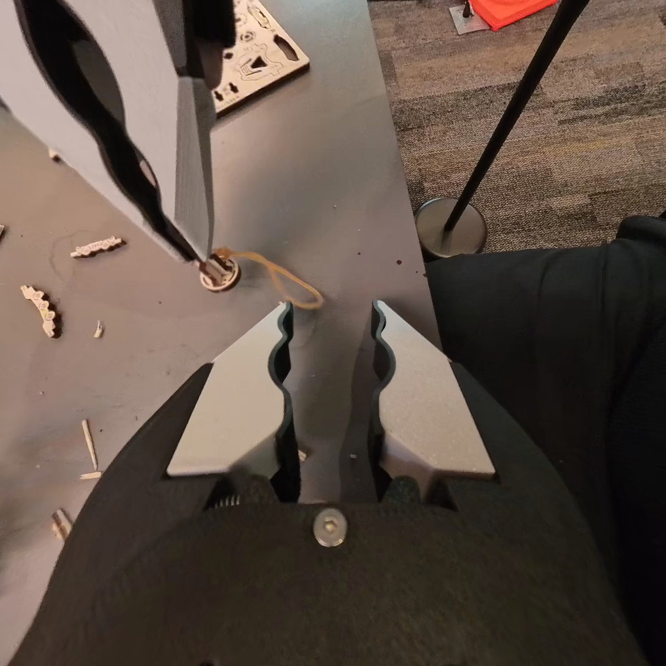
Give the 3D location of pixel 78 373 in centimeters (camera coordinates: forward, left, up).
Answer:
(15.9, 14.5, -2.3)

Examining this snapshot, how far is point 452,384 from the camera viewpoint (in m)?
0.08

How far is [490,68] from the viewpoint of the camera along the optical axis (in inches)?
41.31

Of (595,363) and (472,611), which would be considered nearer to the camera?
(472,611)

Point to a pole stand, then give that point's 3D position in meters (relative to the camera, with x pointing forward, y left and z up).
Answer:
[453,235], at (0.864, -0.371, 0.302)

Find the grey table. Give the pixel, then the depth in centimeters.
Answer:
(288, 198), 17.6 centimeters

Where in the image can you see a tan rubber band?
[288, 284]

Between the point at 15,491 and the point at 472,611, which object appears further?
the point at 15,491

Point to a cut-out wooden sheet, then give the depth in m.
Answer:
(259, 68), 0.200 m

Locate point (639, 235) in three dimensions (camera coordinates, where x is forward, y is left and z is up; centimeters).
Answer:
(19.0, -20.9, 6.7)

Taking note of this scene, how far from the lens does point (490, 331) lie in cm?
17.5

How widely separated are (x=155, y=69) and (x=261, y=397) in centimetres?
9.7

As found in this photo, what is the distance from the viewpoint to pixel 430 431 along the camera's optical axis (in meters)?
0.07

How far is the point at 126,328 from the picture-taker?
0.16 m

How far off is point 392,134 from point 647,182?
125.2 centimetres

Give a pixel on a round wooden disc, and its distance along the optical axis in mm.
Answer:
(223, 280), 146 mm

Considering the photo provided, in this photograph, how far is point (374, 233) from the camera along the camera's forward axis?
0.17 meters

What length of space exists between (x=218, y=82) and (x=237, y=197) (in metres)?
0.07

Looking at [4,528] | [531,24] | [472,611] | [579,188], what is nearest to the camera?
[472,611]

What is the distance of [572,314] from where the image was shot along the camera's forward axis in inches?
6.66

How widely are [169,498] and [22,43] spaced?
0.13 meters

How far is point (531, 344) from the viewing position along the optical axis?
6.55 inches
